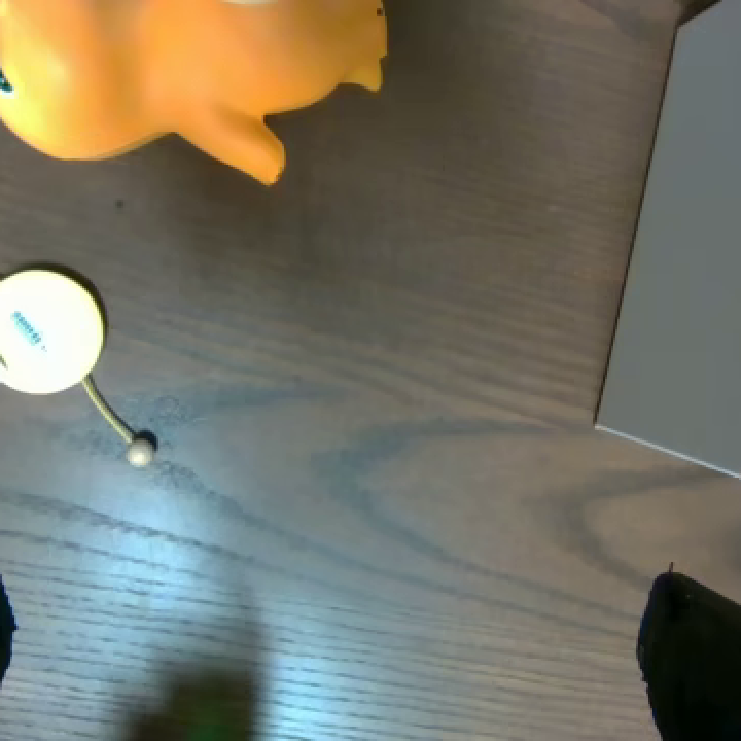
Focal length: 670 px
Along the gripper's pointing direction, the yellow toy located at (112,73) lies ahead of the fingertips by 6.5 in.
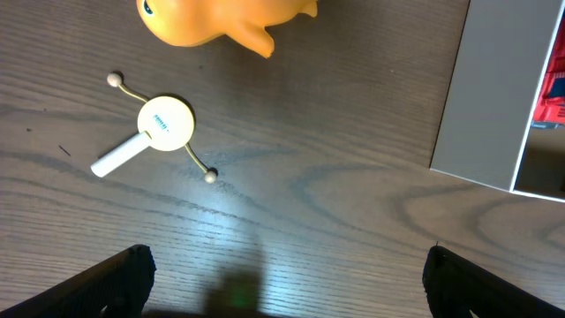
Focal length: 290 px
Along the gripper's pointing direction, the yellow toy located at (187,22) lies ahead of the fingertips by 6.4 in.
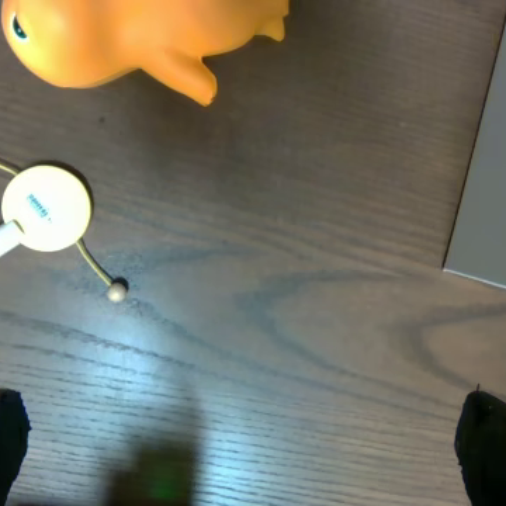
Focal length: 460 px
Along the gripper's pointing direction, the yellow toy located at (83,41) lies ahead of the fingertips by 6.3 in.
